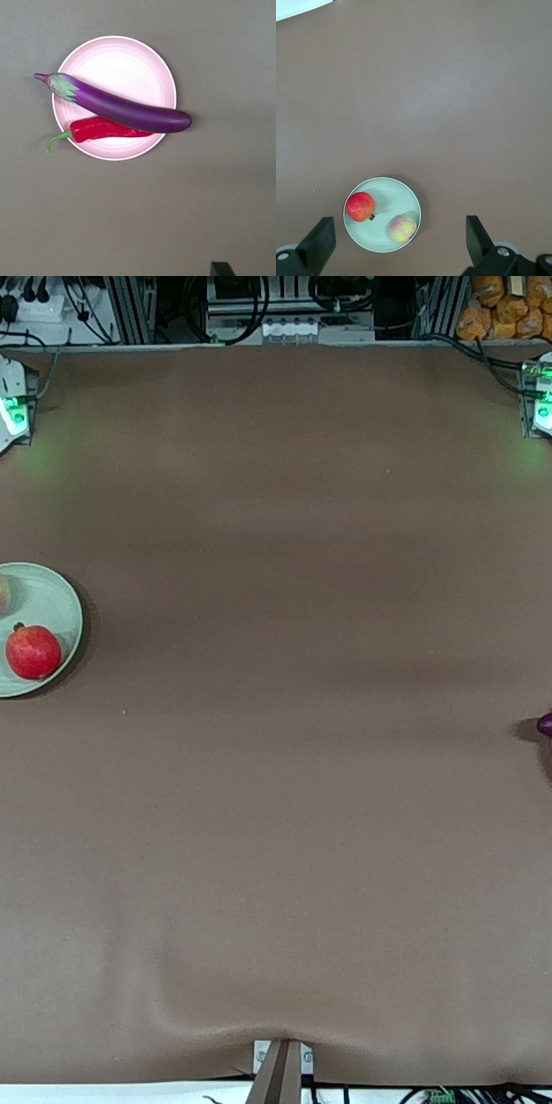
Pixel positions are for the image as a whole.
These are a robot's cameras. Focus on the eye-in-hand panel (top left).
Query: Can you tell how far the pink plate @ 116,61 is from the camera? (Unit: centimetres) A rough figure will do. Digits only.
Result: 59
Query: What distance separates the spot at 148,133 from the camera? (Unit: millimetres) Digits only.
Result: 587
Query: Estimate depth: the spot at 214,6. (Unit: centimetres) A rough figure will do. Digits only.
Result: 58
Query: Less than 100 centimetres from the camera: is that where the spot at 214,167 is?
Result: Yes
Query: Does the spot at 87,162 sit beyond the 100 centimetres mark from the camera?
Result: No
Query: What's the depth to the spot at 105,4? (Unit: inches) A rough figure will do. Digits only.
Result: 23
